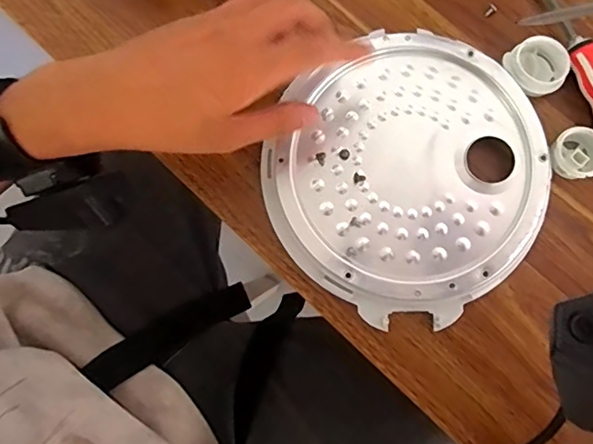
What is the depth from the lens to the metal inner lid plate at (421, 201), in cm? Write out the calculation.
Opposite edges: (383, 30), (383, 331)
Real span parallel to the image plane: about 20.8 cm
Span in the image = 331 - 30 = 301 px
Focal length: about 510 px
Depth = focal length * real span / span in the image = 510 * 20.8 / 301 = 35.2 cm
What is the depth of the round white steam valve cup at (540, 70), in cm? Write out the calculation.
Opposite edges: (521, 42), (559, 88)
Real span parallel to the image plane: about 4.4 cm
Span in the image = sqrt((559 - 521)^2 + (88 - 42)^2) = 60 px
Depth = focal length * real span / span in the image = 510 * 4.4 / 60 = 37.4 cm
